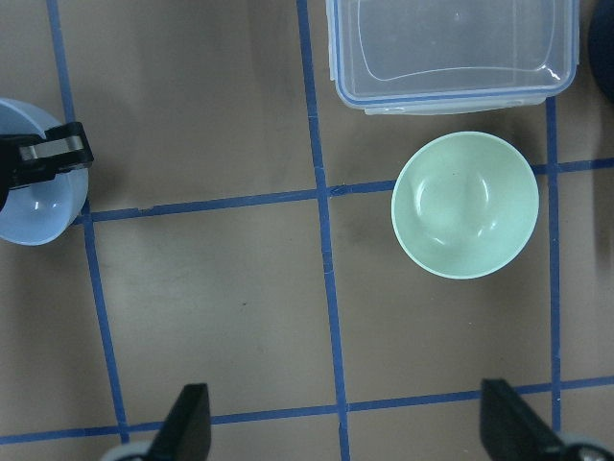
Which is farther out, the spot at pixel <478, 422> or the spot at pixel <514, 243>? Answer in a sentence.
The spot at pixel <478, 422> lies farther out.
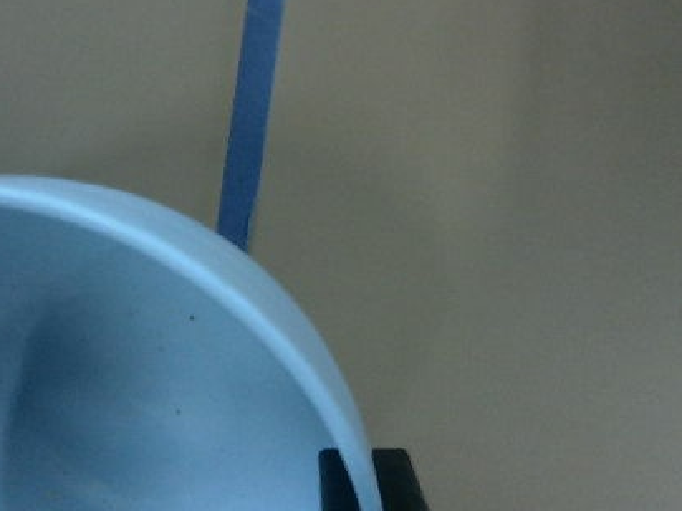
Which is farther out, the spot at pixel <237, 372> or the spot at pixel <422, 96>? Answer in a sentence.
The spot at pixel <422, 96> lies farther out.
